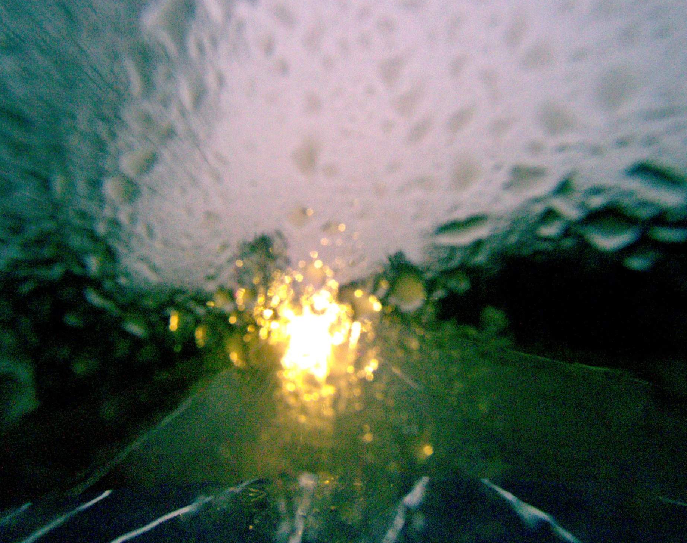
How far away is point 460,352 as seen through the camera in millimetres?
10753

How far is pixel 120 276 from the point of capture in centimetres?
810

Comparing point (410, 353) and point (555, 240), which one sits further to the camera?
point (555, 240)

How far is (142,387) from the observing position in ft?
25.2

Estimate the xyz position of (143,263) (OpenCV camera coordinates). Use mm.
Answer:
(-5809, -231, 9348)

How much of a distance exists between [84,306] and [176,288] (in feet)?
21.7

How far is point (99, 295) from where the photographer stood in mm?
8022

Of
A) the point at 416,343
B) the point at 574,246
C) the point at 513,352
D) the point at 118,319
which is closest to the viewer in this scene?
the point at 118,319

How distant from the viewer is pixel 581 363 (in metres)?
8.52

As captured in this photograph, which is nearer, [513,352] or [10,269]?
[10,269]

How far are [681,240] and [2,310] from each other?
17.1 metres

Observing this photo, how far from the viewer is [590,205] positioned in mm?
16200

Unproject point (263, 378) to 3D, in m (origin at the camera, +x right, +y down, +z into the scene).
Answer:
(-1.85, 2.45, 7.41)

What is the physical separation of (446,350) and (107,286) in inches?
397

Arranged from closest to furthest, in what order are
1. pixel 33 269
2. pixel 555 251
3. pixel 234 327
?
pixel 33 269 → pixel 555 251 → pixel 234 327

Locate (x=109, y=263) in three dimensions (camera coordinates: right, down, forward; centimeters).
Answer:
(-591, -21, 807)

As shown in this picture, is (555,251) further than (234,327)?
No

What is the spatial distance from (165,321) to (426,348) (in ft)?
30.2

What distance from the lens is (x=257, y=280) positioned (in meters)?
37.2

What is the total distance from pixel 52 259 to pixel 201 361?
17.2 feet

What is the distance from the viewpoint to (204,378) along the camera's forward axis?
772cm

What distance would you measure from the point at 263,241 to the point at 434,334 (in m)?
25.1

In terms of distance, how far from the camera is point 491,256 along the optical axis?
21.8 m
